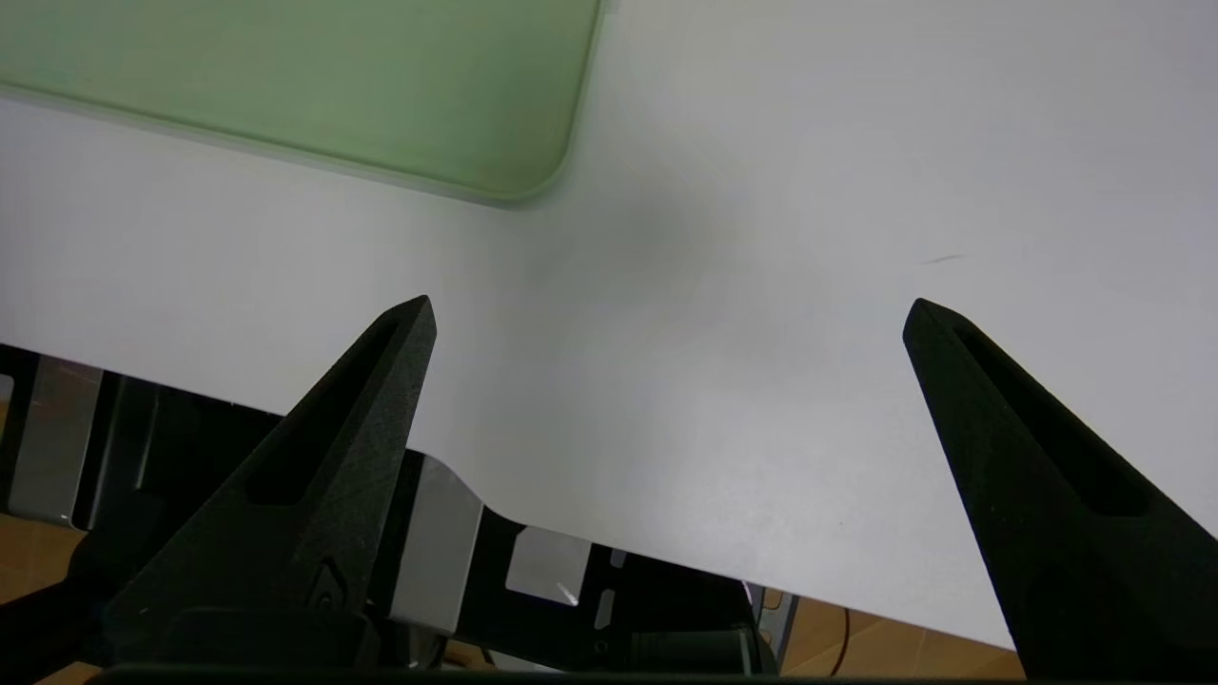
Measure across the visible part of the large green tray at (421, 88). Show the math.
Real size ≈ 29.3 cm
Opposite edges: (69, 99), (579, 99)
Apparent size = 579 - 69 = 510 px
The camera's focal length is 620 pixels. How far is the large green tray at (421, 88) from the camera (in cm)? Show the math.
Depth = focal length × real size / apparent size = 620 × 29.3 / 510 = 35.6 cm
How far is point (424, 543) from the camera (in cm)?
44.7
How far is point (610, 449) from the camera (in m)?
0.333
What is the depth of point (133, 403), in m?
0.485
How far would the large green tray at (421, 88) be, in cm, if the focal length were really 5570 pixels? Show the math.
Depth = focal length × real size / apparent size = 5570 × 29.3 / 510 = 320.0 cm
